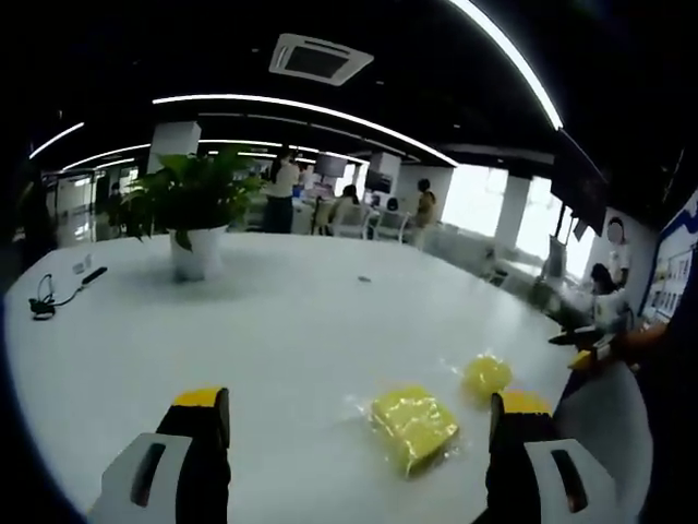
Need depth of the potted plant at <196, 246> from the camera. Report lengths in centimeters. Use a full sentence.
Along the camera's viewing axis, the potted plant at <196, 246> is 41.2 centimeters out.

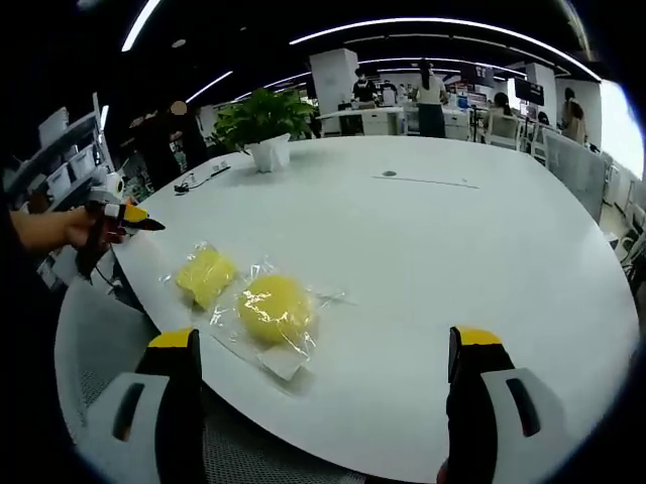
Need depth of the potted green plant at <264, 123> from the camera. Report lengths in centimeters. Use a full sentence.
Along the camera's viewing axis, the potted green plant at <264, 123> is 62.4 centimeters out.

